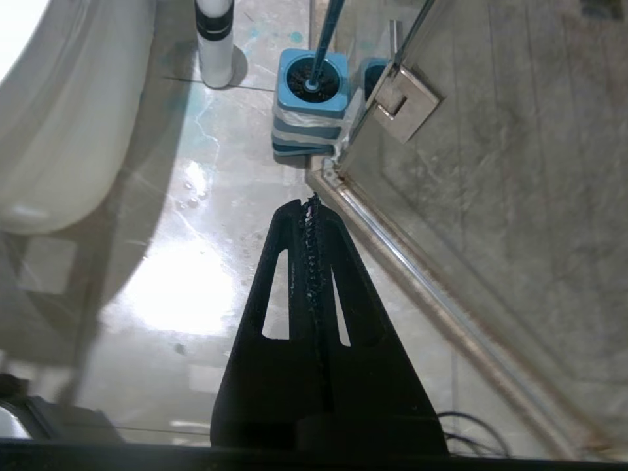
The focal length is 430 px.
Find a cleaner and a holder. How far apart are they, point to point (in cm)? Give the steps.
Cleaner: at (214, 46), depth ≈ 66.8 cm
Holder: at (310, 110), depth ≈ 59.8 cm
Offset across the image ≈ 19.0 cm
Depth offset = 66.8 − 59.8 = 7.0 cm
Total distance = √(offset across the image² + depth offset²) = √(19.0² + 7.0²) = 20.2 cm
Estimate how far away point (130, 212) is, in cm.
70.1
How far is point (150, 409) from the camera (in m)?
0.621
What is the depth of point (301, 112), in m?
0.600
